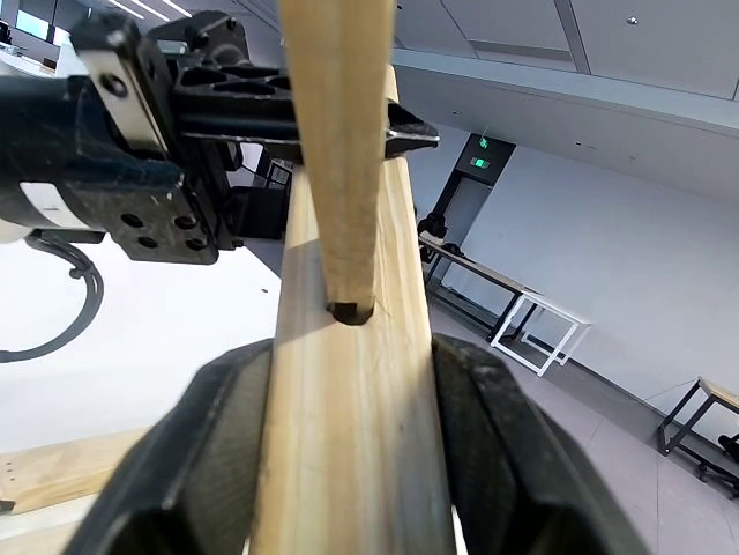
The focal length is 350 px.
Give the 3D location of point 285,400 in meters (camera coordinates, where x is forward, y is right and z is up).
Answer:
(0.082, -0.019, -0.023)

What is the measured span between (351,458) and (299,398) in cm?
1.8

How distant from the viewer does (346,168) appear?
0.194 ft

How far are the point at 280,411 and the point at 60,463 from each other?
0.27m

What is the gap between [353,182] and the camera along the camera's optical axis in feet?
0.20

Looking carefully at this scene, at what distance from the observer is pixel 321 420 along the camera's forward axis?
80 mm

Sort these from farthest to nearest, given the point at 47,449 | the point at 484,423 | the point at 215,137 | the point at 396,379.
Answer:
the point at 47,449 → the point at 215,137 → the point at 396,379 → the point at 484,423

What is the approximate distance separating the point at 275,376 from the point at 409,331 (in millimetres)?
36

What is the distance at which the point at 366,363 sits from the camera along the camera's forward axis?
0.287ft

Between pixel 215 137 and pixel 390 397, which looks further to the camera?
pixel 215 137

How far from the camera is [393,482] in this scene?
7.4 cm

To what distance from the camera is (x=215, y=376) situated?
69mm

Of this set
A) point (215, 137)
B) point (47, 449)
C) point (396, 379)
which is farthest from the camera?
point (47, 449)

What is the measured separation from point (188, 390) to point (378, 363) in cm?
4.2

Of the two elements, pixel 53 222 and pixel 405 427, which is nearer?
pixel 405 427

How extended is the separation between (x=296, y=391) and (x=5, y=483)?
27.3 centimetres

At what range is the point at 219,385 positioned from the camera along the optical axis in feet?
0.22

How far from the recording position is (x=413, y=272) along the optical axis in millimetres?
105

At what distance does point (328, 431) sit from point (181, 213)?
94 mm

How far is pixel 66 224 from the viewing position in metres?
0.14

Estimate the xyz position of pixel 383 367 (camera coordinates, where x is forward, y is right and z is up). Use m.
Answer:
(0.087, 0.005, -0.016)

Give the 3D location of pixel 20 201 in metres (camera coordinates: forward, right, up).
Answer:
(0.127, -0.127, 0.038)
